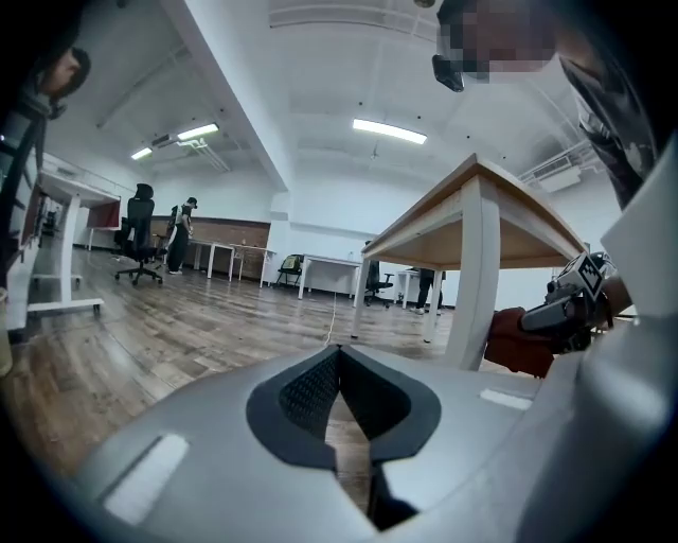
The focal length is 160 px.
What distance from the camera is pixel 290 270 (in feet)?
9.478

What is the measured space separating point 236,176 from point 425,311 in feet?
17.167

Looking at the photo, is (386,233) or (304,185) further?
(304,185)

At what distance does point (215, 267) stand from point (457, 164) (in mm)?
6003

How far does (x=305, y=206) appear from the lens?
129.13 inches

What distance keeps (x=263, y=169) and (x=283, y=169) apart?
3.979 ft

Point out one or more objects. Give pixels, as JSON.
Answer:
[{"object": "black office chair", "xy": [141, 235]}]

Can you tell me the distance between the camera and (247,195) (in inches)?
129.32

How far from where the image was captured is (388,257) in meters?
1.299

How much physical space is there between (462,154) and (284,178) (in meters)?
3.550

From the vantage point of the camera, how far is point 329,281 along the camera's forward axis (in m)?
3.369

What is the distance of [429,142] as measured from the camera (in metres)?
2.306

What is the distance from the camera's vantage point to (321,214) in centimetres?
328.8

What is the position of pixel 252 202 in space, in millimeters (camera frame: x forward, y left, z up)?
(3291, 1954, 1545)

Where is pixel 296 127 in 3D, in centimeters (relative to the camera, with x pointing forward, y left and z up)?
(245.1, 79.8, 272.8)

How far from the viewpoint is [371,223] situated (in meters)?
3.295

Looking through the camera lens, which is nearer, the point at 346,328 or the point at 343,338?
the point at 343,338

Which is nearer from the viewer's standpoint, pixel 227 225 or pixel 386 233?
pixel 386 233
